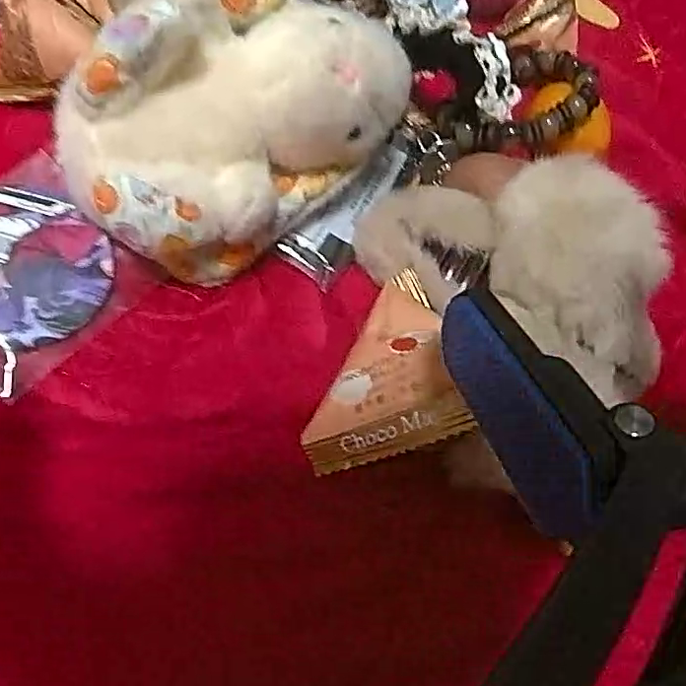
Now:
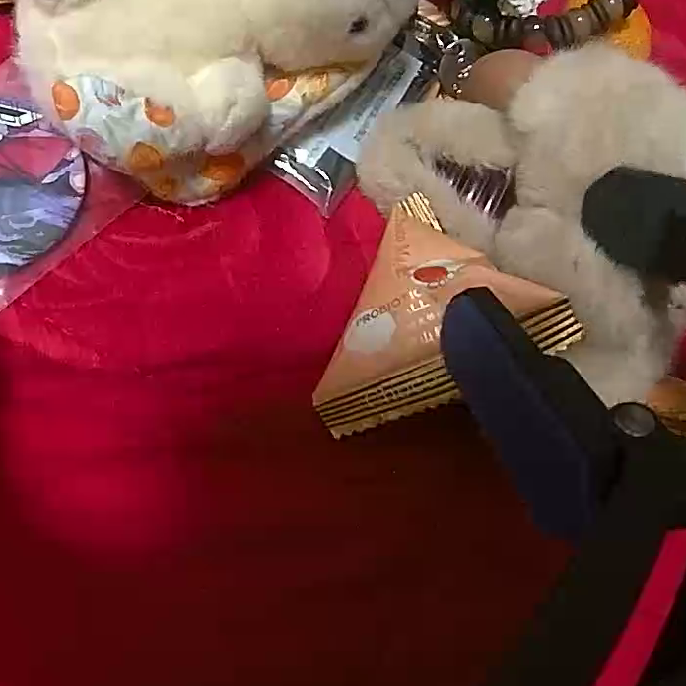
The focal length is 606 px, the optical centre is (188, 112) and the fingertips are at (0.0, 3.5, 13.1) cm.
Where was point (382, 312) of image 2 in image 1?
[363, 373]
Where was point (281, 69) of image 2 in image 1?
[286, 169]
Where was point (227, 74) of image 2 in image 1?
[244, 176]
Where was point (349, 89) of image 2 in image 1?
[344, 184]
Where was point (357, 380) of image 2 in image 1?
[337, 427]
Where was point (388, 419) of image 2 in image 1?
[363, 461]
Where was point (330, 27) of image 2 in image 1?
[330, 134]
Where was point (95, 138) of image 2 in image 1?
[132, 231]
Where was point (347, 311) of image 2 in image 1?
[335, 371]
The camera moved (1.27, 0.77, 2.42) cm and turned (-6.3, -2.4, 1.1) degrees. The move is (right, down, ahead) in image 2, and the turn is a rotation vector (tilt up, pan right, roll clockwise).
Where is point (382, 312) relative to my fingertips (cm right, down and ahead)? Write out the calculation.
In image 1: (363, 373)
Lens distortion: too large to triangulate
Depth ≈ 12.0 cm
Right of the camera ≈ 4.2 cm
Down from the camera ≈ 4.3 cm
Offset = (right, down, depth) - fingertips = (4.2, 4.3, 12.0) - (0.0, 3.5, 13.1) = (4.2, 0.8, -1.1) cm
Would closing now pinch that exact spot? maybe
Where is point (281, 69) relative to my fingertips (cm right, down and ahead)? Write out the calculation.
In image 1: (286, 169)
Lens distortion: small
Corrected for the turn = (286, 169) rotated by (6.3, 2.4, -1.1) degrees = (312, 100)
Shift in x = 312 - 281 = 31 px
Pixels from centre = 312 - 188 = 124 px
Depth = (focal length · move right - pixels from centre · move ahead) / shift = (606 · 1.27 - 124 · 2.42) / 31 = (769.62 - 300.08) / 31 = 469.54 / 31 = 15.1 cm
Right of the camera = (x - centre x) · depth / focal length = (281 - 188) · 15.1 / 606 = 2.3 cm
Down from the camera = (y - centre y) · depth / focal length = (69 - 112) · 15.1 / 606 = -1.1 cm
Offset = (right, down, depth) - fingertips = (2.3, -1.1, 15.1) - (0.0, 3.5, 13.1) = (2.3, -4.6, 2.0) cm
Would closing now pinch that exact spot? no
